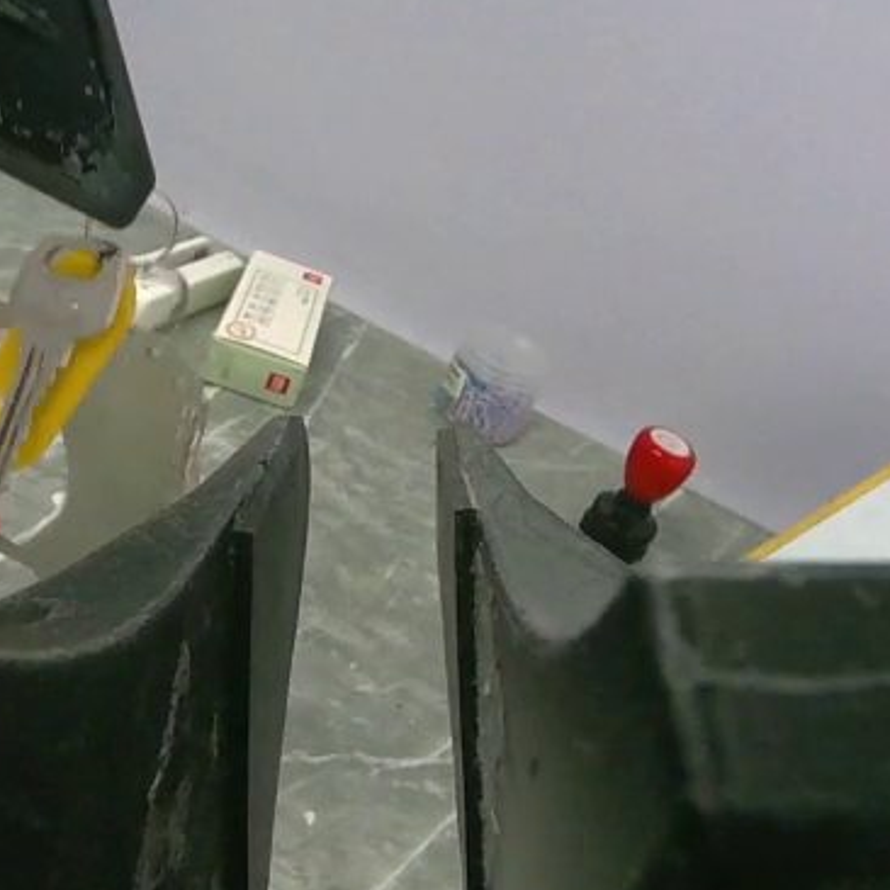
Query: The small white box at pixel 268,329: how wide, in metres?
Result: About 0.055 m
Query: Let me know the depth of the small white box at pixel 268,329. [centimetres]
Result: About 55.4 cm
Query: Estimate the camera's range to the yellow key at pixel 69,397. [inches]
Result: About 6.7 in
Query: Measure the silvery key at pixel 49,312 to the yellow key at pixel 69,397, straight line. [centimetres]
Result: About 1.6 cm
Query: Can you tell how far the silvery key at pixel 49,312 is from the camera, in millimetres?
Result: About 166 mm
